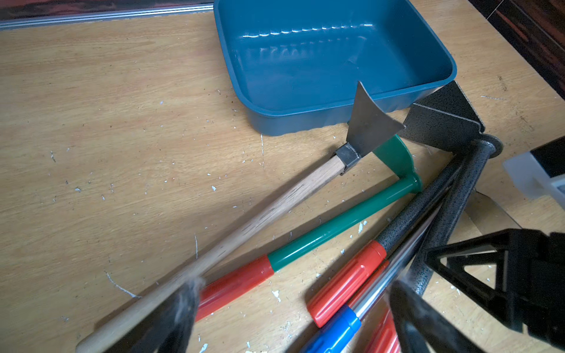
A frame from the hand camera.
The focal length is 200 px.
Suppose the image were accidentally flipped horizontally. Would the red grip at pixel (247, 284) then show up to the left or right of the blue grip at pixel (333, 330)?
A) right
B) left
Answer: A
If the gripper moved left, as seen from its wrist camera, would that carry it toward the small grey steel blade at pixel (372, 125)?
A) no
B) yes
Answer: A
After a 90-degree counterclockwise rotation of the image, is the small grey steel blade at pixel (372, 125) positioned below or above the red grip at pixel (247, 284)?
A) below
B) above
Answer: B
